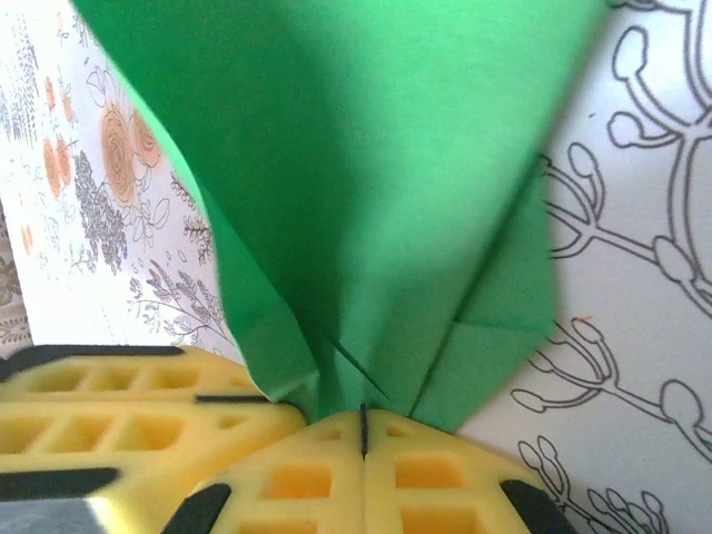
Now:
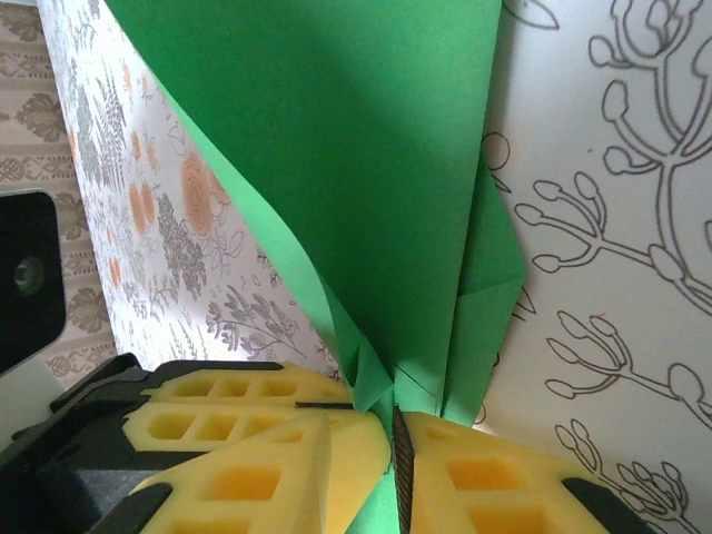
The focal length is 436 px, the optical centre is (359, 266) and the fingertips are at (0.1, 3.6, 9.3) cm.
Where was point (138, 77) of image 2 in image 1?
[53, 11]
